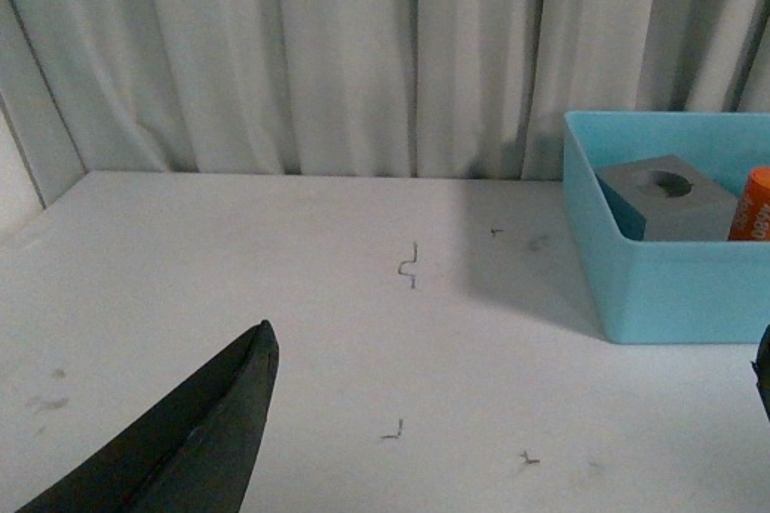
**Question:** Looking at this frame, how far are the fingertips from the box seen at 660,292, in cm? Roughly is fine.
**Answer:** 36 cm from the fingertips.

**Question:** Give the depth of the cube seen at 660,197 relative to the camera. I need it in cm. Roughly is fine.
**Answer:** Depth: 49 cm.

**Question:** With respect to the gripper, is the cube seen at 660,197 located on the left or on the right?
**Answer:** I'd say right.

